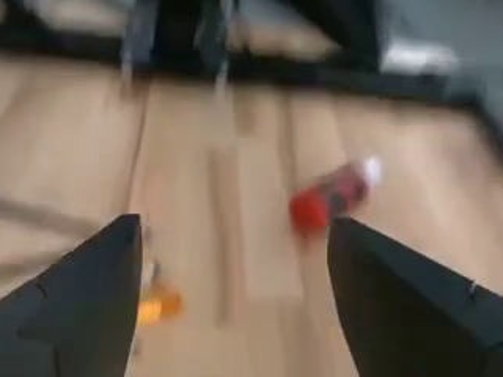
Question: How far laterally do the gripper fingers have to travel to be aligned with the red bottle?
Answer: 10.8 cm right.

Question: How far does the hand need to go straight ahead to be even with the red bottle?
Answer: Roughly 29.3 cm.

